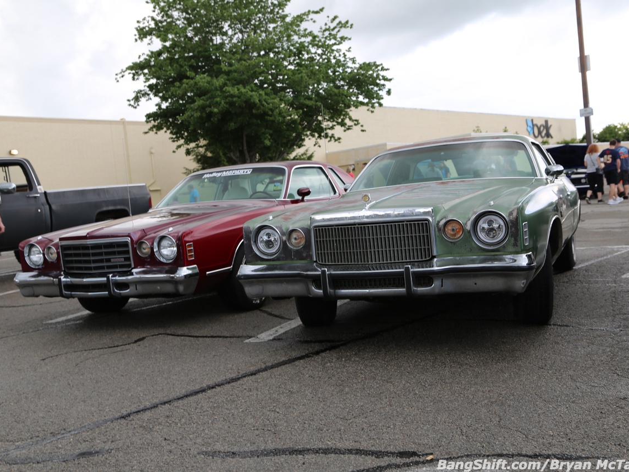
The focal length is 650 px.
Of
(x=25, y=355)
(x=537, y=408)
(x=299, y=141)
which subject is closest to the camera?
(x=537, y=408)

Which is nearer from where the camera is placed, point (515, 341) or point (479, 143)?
point (515, 341)

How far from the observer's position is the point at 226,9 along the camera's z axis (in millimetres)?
24763

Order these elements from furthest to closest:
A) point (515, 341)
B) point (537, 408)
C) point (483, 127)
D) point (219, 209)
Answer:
point (483, 127) > point (219, 209) > point (515, 341) > point (537, 408)

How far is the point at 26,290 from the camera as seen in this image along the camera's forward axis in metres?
6.00

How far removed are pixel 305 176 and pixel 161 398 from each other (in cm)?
415

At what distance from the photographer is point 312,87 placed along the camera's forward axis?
26.0m

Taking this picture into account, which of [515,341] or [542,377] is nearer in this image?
[542,377]

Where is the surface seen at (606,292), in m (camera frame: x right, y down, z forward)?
(2.57, 0.50, 5.72)

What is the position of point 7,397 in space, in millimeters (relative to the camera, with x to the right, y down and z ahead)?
(-1884, 991, 3998)

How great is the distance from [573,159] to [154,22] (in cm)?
1669

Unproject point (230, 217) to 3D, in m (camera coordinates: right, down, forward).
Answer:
(-0.78, -0.18, 6.11)

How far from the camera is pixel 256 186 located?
7190 millimetres

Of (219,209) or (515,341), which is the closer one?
(515,341)

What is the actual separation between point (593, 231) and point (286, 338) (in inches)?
311

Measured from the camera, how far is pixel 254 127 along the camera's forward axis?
24.9m

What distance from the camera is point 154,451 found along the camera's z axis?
9.74 ft

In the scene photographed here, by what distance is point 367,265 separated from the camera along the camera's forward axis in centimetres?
426

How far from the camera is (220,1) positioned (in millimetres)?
25045

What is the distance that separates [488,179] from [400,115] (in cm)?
4731

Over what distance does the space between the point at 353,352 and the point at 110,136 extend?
34.5 meters

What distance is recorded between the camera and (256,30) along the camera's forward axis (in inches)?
1014

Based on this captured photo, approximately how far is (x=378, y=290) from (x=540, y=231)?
1106 mm
